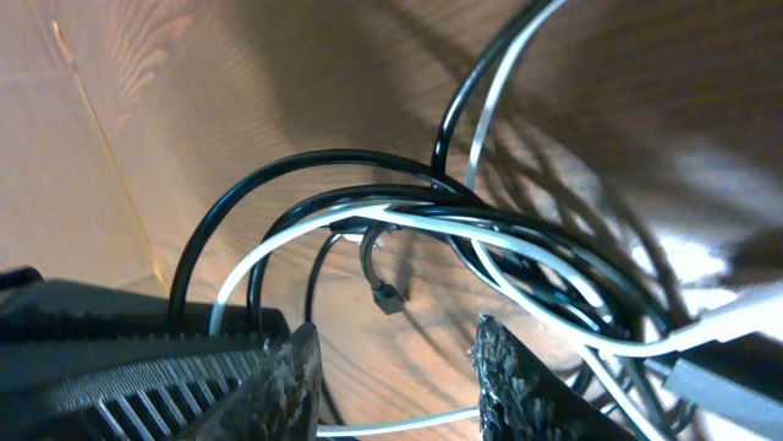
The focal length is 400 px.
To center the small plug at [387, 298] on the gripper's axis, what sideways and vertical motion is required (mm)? left: 1, down: 45
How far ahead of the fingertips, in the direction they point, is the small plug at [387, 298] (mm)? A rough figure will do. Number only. 90
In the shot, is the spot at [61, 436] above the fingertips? no
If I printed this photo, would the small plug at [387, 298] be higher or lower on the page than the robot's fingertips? higher
